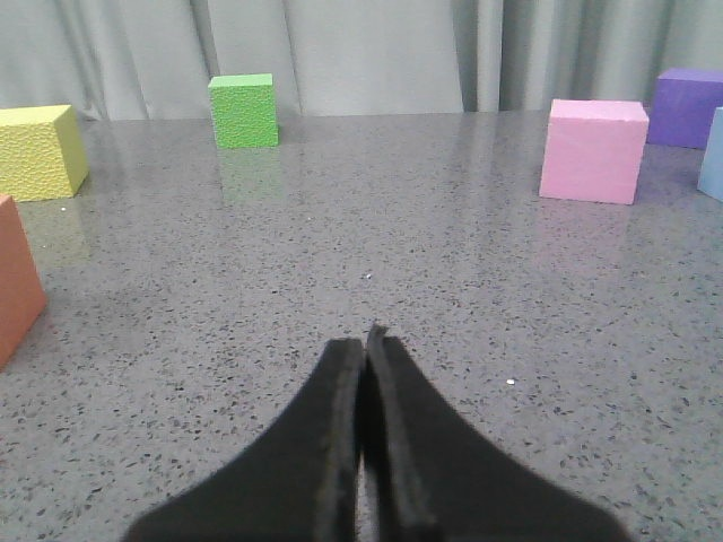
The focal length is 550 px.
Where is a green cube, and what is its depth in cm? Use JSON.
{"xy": [244, 111], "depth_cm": 53.7}
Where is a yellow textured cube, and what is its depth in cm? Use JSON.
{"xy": [38, 154], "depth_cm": 41.9}
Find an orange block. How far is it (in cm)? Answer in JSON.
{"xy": [17, 278], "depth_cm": 26.8}
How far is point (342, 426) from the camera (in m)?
0.081
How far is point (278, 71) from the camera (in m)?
0.649
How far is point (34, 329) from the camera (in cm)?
27.4
